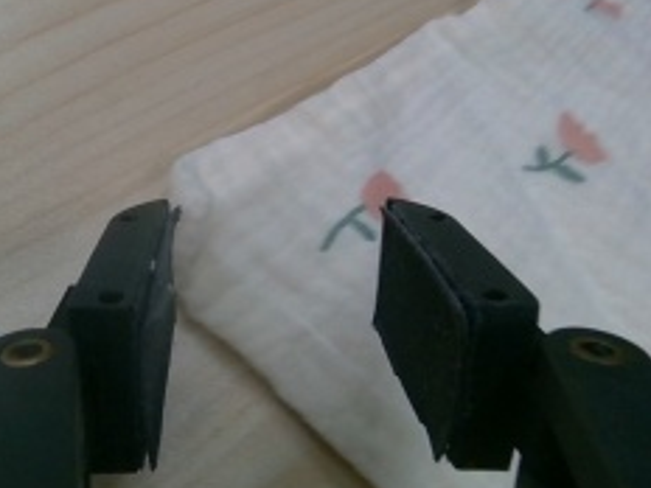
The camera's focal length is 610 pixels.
Input: distance from camera to the point at 15,136?
a: 119 mm
b: 245 mm
Output: a
Input: Report the depth value at the point at 624,295.
a: 169 mm
b: 1733 mm
c: 798 mm
d: 367 mm
Output: a
Input: Where along the depth axis is the point at 416,469, counting from the camera?
a: 56 mm
b: 119 mm
Output: b
Input: Need the farther of the point at 166,480 and the point at 214,37 from the camera.
a: the point at 166,480
b: the point at 214,37
Output: b
Input: Let me know whether the point at 599,382 is farther from the camera than 50 mm.
a: No
b: Yes
Output: b
Input: What's the z-distance of the point at 565,273 from the camera?
a: 333 mm
b: 164 mm
Output: b
